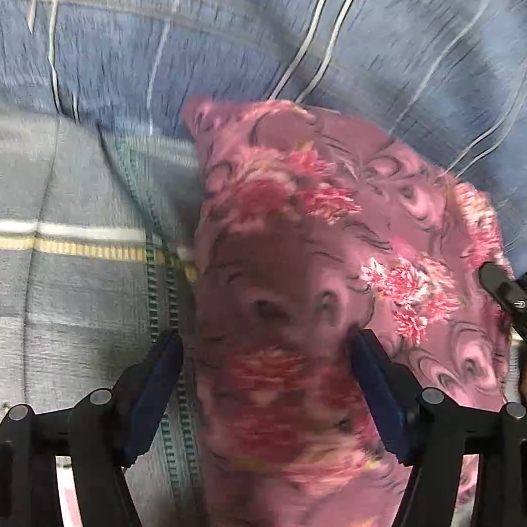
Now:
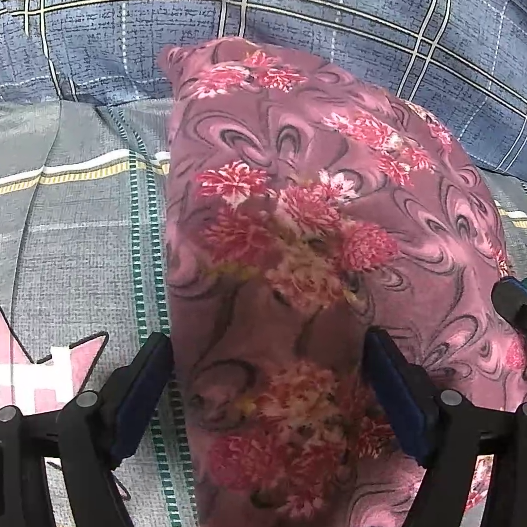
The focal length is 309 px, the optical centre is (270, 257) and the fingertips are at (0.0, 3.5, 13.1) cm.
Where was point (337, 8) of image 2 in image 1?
[402, 110]
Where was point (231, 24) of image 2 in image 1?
[289, 90]
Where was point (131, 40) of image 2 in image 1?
[164, 74]
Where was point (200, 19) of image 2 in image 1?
[256, 76]
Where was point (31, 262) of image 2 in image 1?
[39, 362]
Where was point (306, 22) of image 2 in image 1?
[367, 116]
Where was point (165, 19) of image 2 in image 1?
[214, 62]
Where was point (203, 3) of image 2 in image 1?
[268, 58]
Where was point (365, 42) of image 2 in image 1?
[416, 145]
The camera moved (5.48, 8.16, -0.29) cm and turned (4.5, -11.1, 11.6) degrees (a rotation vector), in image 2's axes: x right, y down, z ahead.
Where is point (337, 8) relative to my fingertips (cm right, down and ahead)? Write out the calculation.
In image 1: (402, 110)
Lens distortion: large, but it has little effect on this depth
Corrected for the turn = (402, 110) rotated by (-4.5, 11.1, -11.6) degrees = (439, 95)
Parallax in x = 439 - 337 = 102 px
Pixels from centre = 439 - 270 = 169 px
Depth = (focal length × move right - pixels from centre × move ahead) / parallax = (309 × 5.48 - 169 × (-0.29)) / 102 = (1693.32 - (-49.01)) / 102 = 1742.33 / 102 = 17.1 cm
Right of the camera ≈ 5.0 cm
Down from the camera ≈ -18.7 cm
From the fingertips = (right, down, depth) - fingertips = (5.0, -18.7, 17.1) - (0.0, 3.5, 13.1) = (5.0, -22.2, 4.0) cm
Between the fingers? no
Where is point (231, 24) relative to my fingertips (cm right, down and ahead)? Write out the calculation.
In image 1: (289, 90)
Lens distortion: too large to triangulate
Estimated depth ≈ 18.2 cm
Right of the camera ≈ -2.9 cm
Down from the camera ≈ -17.5 cm
From the fingertips = (right, down, depth) - fingertips = (-2.9, -17.5, 18.2) - (0.0, 3.5, 13.1) = (-2.9, -21.0, 5.1) cm
Between the fingers? no
